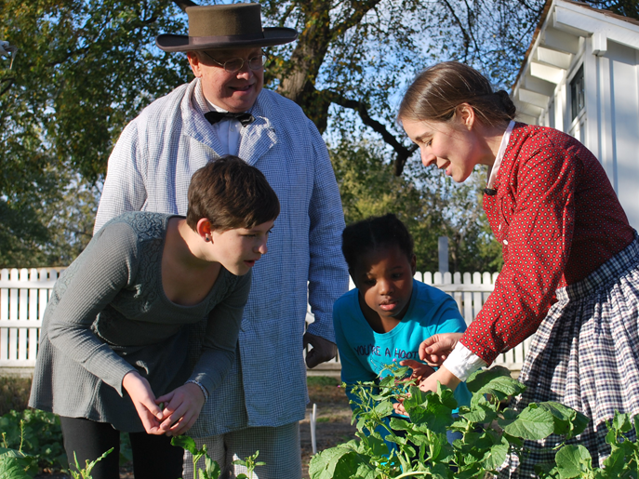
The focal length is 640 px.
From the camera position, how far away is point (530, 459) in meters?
1.36

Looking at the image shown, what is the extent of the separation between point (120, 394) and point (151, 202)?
2.23ft

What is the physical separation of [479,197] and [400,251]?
83.0 feet

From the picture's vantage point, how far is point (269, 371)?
2.04 m

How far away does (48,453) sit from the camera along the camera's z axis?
450 cm

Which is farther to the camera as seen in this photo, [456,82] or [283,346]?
[283,346]

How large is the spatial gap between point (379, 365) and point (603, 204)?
100 cm

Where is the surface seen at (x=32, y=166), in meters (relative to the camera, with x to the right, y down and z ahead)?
(-4.85, -1.22, 10.84)

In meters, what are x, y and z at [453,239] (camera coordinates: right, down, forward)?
(5.05, 0.00, 24.27)

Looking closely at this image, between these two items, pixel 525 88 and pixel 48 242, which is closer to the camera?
pixel 525 88

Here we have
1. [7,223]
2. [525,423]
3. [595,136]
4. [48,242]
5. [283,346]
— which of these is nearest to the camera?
[525,423]

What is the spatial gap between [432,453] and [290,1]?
9531mm

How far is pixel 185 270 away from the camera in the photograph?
175 centimetres

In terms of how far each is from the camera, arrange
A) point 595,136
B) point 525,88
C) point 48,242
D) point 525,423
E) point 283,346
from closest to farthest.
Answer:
point 525,423, point 283,346, point 595,136, point 525,88, point 48,242

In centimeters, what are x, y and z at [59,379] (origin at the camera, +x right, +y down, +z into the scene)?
(-74, 40, 182)

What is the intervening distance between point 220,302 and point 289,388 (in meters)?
0.42

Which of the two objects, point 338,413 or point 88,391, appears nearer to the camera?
point 88,391

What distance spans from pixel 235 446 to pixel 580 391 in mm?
1128

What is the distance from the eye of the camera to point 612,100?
598 centimetres

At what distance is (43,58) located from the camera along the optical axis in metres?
9.06

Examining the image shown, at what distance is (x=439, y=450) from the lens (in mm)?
1074

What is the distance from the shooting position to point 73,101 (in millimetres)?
9096

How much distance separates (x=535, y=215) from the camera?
1.37 m
